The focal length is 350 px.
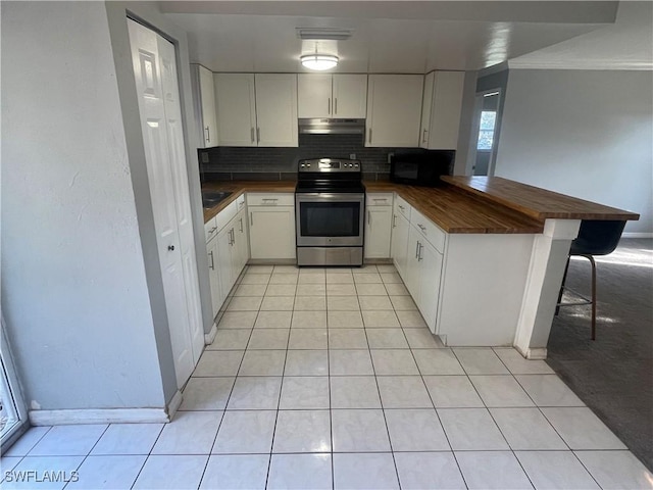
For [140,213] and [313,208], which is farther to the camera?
[313,208]

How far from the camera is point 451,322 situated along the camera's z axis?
8.13 feet

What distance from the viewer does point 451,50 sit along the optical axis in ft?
8.78

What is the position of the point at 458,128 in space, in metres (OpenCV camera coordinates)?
(1.38, -1.22, 3.66)

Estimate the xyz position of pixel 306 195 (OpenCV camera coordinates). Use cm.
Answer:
(-21, -52, 370)

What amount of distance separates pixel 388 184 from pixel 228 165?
1.93 metres

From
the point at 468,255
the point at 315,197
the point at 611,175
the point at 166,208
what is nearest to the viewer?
the point at 166,208

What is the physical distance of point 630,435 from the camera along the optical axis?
69.8 inches

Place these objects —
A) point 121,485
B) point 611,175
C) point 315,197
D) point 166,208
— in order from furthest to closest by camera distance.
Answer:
1. point 611,175
2. point 315,197
3. point 166,208
4. point 121,485

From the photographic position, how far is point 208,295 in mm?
2469

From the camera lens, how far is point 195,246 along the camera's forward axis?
2303 mm

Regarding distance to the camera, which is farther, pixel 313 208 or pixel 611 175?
pixel 611 175

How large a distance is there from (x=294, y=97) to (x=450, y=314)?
8.93 feet

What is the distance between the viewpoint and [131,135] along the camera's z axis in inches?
58.4

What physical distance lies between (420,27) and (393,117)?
179 centimetres

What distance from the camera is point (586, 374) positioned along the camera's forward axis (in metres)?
2.23

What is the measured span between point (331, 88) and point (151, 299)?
295cm

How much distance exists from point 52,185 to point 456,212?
2426mm

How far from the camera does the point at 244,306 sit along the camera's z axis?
3092mm

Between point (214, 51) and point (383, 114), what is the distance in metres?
1.84

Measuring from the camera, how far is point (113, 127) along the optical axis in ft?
4.69

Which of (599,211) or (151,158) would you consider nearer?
(151,158)

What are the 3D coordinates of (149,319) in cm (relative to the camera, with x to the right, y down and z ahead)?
(-85, 36, 169)
